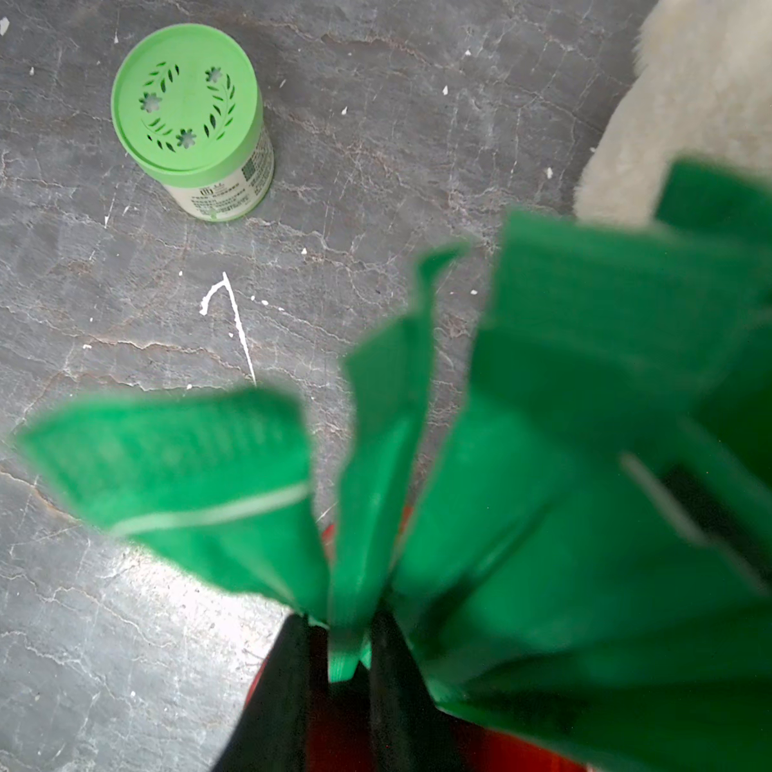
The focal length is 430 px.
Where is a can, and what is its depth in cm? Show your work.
Position in the image: (188, 100)
Endpoints: (123, 146), (261, 104)
Size in the image = sqrt((261 - 123)**2 + (146 - 104)**2) = 144 px
True size ~ 6.6 cm
Depth = focal length * true size / size in the image = 430 * 6.6 / 144 = 19.7 cm
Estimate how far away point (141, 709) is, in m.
0.226
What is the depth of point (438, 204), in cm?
23.7
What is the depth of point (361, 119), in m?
0.243
